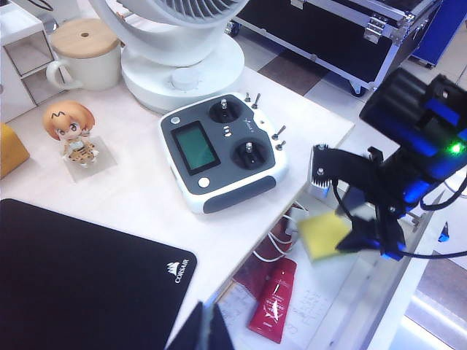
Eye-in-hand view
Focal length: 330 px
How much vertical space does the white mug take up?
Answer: 6.4 centimetres
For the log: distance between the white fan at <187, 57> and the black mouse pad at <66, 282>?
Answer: 36.4 centimetres
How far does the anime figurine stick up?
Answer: 9.9 centimetres
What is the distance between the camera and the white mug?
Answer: 53.9 centimetres
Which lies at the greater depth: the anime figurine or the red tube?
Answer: the red tube
